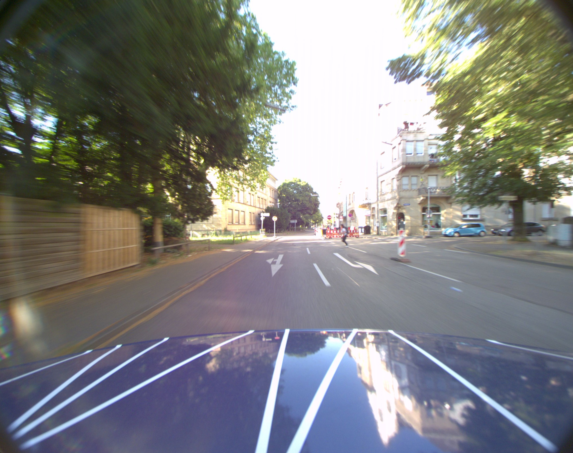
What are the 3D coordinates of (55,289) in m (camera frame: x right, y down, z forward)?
(-4.90, 1.29, 4.25)

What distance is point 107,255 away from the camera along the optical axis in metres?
5.47

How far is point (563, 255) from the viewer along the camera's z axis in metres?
9.32

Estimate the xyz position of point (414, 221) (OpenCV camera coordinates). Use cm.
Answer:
(1539, -82, 2437)

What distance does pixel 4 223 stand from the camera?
3.47 m

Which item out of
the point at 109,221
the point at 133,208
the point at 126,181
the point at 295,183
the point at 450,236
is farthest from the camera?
the point at 295,183

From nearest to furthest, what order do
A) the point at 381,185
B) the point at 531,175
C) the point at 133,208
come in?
the point at 133,208 < the point at 531,175 < the point at 381,185

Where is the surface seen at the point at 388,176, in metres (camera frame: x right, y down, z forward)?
(13.36, -6.86, 26.53)

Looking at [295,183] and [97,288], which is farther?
[295,183]

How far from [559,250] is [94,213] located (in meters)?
19.7

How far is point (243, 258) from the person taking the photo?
1077cm

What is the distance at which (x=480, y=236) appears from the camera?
20.7 meters

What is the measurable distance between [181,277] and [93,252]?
7.33 feet

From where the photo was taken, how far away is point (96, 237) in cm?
517

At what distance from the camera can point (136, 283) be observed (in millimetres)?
5708

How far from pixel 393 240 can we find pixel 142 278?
2280 cm

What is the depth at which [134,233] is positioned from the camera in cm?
650

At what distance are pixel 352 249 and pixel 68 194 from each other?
13818mm

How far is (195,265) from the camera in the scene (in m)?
8.28

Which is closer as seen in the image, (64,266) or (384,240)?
(64,266)

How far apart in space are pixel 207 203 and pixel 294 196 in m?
48.6

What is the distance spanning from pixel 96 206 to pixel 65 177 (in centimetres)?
107

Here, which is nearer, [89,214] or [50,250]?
[50,250]
